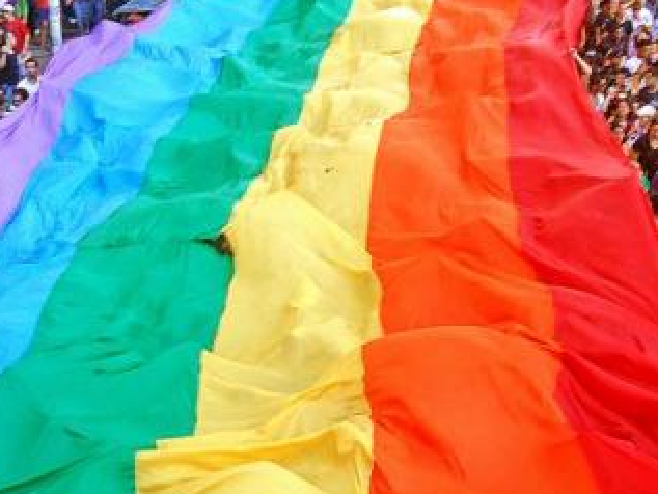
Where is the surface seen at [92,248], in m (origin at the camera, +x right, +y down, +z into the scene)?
(-1.51, 0.01, 8.04)

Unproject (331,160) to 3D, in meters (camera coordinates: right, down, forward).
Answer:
(0.01, -0.60, 8.82)

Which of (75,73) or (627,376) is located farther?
(75,73)

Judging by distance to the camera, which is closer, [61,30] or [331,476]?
[331,476]

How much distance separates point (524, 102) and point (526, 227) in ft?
7.30

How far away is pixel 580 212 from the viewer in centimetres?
817

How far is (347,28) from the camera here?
484 inches

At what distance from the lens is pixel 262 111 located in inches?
405

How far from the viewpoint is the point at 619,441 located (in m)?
5.59

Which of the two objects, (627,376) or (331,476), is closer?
(331,476)

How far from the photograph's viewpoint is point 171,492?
17.2 ft

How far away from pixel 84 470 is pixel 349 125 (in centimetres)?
484

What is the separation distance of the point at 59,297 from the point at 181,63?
15.8 ft

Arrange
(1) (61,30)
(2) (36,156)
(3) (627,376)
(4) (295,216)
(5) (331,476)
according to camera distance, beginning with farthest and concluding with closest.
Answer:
(1) (61,30) > (2) (36,156) > (4) (295,216) > (3) (627,376) > (5) (331,476)

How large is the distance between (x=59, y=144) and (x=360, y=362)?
4.85 meters

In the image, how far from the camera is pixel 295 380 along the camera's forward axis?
637cm

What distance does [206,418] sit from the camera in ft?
19.9

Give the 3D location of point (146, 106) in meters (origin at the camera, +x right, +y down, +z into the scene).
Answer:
(-1.55, -1.18, 10.68)

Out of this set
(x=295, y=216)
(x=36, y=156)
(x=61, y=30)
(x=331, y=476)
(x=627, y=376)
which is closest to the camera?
(x=331, y=476)

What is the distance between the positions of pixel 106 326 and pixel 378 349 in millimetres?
1830

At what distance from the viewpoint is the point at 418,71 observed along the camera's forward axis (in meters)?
11.0

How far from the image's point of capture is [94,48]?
12.0 m

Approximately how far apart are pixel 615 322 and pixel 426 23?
6.12 metres
